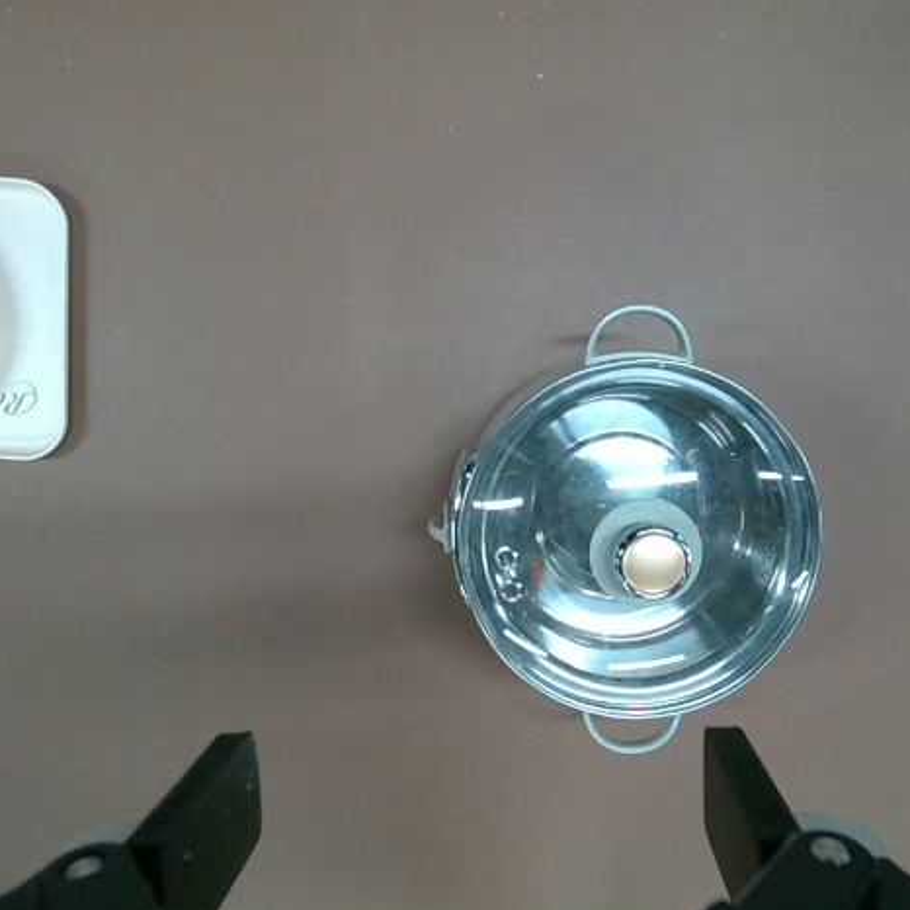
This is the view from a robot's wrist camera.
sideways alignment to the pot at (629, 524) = 7.3 centimetres to the right
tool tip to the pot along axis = 29.8 centimetres
